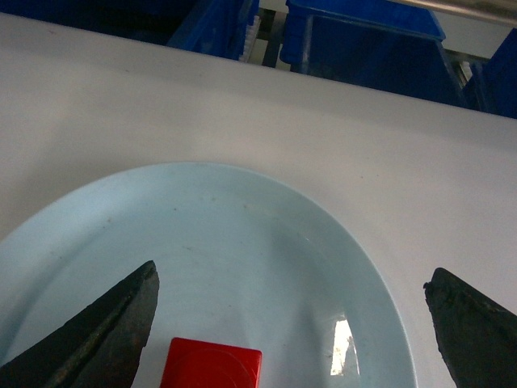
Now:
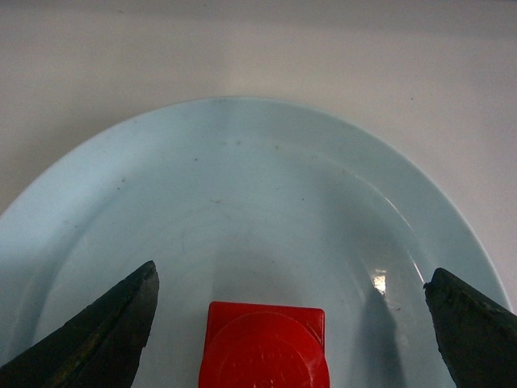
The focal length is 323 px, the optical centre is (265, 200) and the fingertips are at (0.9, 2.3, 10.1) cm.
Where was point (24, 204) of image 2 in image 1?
[20, 235]
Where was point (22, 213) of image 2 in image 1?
[15, 243]
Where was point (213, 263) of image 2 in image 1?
[179, 302]
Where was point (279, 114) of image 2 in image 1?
[251, 181]
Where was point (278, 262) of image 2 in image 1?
[233, 307]
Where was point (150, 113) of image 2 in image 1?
[141, 168]
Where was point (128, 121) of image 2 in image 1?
[122, 173]
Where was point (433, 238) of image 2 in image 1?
[363, 299]
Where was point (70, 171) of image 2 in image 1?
[65, 209]
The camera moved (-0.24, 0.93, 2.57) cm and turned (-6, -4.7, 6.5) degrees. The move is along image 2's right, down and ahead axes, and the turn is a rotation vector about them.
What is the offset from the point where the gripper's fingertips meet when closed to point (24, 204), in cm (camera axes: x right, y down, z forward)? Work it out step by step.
Match in image 1: (20, 235)
Lens distortion: small
With the camera's turn undone = (20, 235) rotated by (6, 4.7, -6.5) degrees = (65, 224)
Shift in x = 65 - 24 = 41 px
Pixels from centre = 65 - 265 = -200 px
Depth = (focal length * move right - pixels from centre * move ahead) / shift = (323 * (-0.24) - (-200) * 2.57) / 41 = (-77.52 - (-514)) / 41 = 436.48 / 41 = 10.6 cm
Right of the camera = (x - centre x) * depth / focal length = (24 - 265) * 10.6 / 323 = -7.9 cm
Down from the camera = (y - centre y) * depth / focal length = (204 - 200) * 10.6 / 323 = 0.1 cm
From the fingertips = (right, down, depth) - fingertips = (-7.9, 0.1, 10.6) - (0.9, 2.3, 10.1) = (-8.8, -2.2, 0.5) cm
Between the fingers? no
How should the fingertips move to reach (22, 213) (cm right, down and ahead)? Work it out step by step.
Match in image 1: (15, 243)
Lens distortion: small
With the camera's turn undone = (15, 243) rotated by (6, 4.7, -6.5) degrees = (62, 232)
Shift in x = 62 - 22 = 40 px
Pixels from centre = 62 - 265 = -203 px
Depth = (focal length * move right - pixels from centre * move ahead) / shift = (323 * (-0.24) - (-203) * 2.57) / 40 = (-77.52 - (-521.71)) / 40 = 444.19 / 40 = 11.1 cm
Right of the camera ≈ -8.5 cm
Down from the camera ≈ 0.5 cm
From the fingertips = (right, down, depth) - fingertips = (-8.5, 0.5, 11.1) - (0.9, 2.3, 10.1) = (-9.4, -1.8, 1.0) cm
Between the fingers? no
